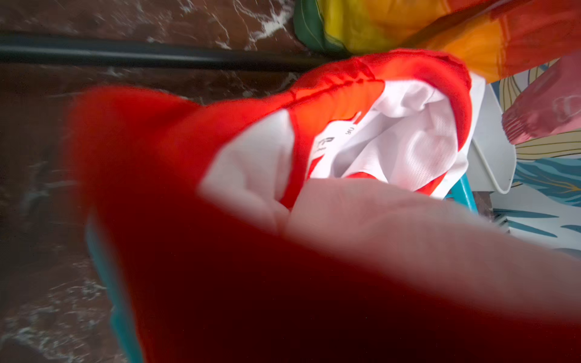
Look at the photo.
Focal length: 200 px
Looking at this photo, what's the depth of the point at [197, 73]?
22.4 cm
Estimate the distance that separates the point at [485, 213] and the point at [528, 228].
14.3 cm
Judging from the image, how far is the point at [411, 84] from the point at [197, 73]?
21.0 cm
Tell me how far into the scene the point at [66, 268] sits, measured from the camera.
16.3 cm
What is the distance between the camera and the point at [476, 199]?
49.9 cm
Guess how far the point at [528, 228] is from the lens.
53.9 cm
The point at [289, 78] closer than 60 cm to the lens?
yep
